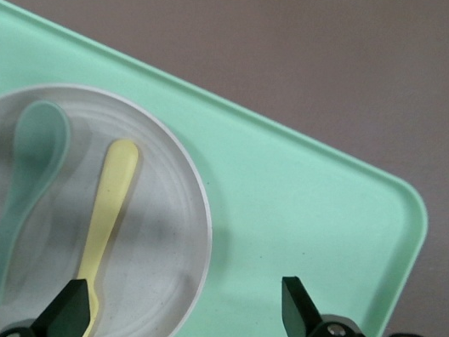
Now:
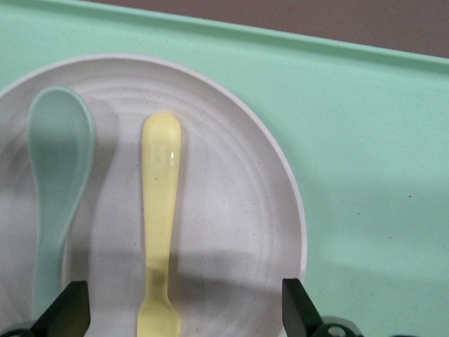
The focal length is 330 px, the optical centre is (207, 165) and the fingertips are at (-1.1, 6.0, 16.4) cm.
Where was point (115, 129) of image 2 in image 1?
[87, 143]
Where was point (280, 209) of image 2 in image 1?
[197, 238]
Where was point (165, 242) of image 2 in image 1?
[102, 242]
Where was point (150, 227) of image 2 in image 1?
[94, 227]
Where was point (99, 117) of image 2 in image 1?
[77, 130]
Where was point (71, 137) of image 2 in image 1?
[50, 143]
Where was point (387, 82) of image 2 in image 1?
[306, 161]
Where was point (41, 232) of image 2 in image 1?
[6, 210]
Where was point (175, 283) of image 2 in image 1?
[102, 276]
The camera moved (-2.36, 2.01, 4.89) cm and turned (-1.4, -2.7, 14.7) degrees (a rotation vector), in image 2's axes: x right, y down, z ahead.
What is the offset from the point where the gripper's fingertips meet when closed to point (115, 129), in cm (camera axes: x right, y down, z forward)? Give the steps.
In image 1: (87, 143)
Lens distortion: small
Corrected for the turn = (87, 143) rotated by (1.4, 2.7, -14.7) degrees = (101, 164)
Parallax in y = 164 − 129 = 35 px
Pixels from centre = 164 − 165 = -1 px
Depth = (focal length × move down − pixels from centre × move ahead) ÷ parallax = (330 × 2.01 − (-1) × 4.89) ÷ 35 = (663.3 − (-4.89)) ÷ 35 = 668.19 ÷ 35 = 19.1 cm
Right of the camera = (x − centre x) × depth ÷ focal length = (115 − 207) × 19.1 ÷ 330 = -5.3 cm
Down from the camera = (y − centre y) × depth ÷ focal length = (129 − 165) × 19.1 ÷ 330 = -2.1 cm
Offset = (right, down, depth) − fingertips = (-5.3, -2.1, 19.1) − (-1.1, 6.0, 16.4) = (-4.2, -8.1, 2.7) cm
Would closing now pinch that exact spot? no
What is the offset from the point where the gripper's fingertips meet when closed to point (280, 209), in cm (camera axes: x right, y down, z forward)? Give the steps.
In image 1: (197, 238)
Lens distortion: small
Corrected for the turn = (197, 238) rotated by (1.4, 2.7, -14.7) degrees = (230, 228)
Parallax in x = 230 − 280 = -50 px
Pixels from centre = 230 − 207 = 23 px
Depth = (focal length × move right − pixels from centre × move ahead) ÷ parallax = (330 × (-2.36) − 23 × 4.89) ÷ (-50) = (-778.8 − 112.47) ÷ (-50) = -891.27 ÷ (-50) = 17.8 cm
Right of the camera = (x − centre x) × depth ÷ focal length = (280 − 207) × 17.8 ÷ 330 = 3.9 cm
Down from the camera = (y − centre y) × depth ÷ focal length = (209 − 165) × 17.8 ÷ 330 = 2.4 cm
Offset = (right, down, depth) − fingertips = (3.9, 2.4, 17.8) − (-1.1, 6.0, 16.4) = (5.0, -3.6, 1.4) cm
Would closing now pinch that exact spot? no
